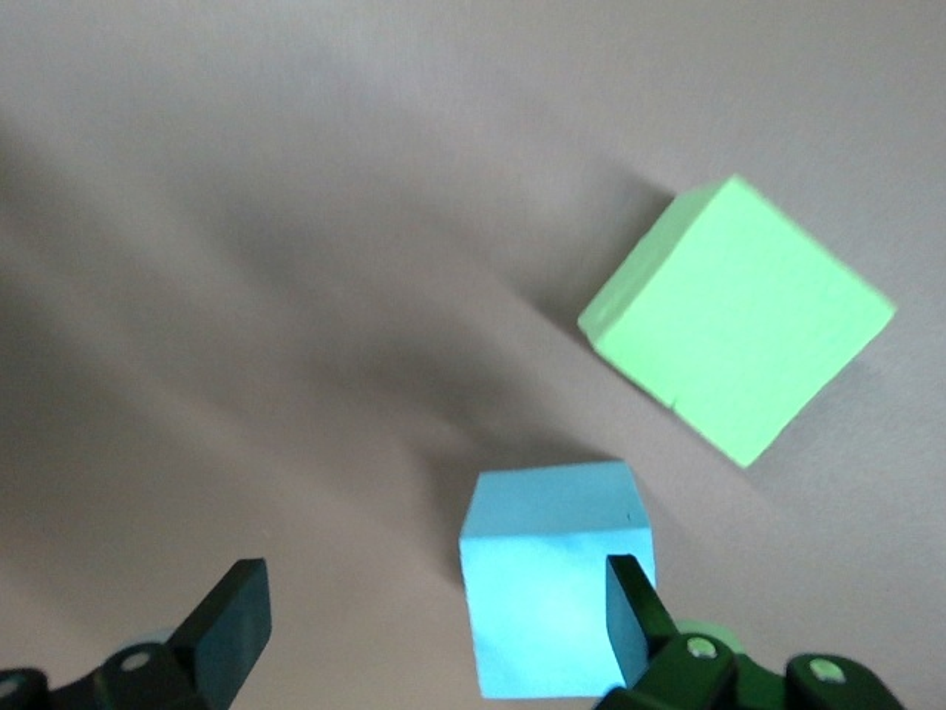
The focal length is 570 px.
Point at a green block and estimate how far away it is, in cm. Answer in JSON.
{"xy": [730, 314], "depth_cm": 16.2}
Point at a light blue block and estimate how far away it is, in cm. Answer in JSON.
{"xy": [543, 528], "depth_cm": 18.5}
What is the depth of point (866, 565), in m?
0.225
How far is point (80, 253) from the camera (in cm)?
24.5
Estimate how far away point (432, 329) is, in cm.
23.2
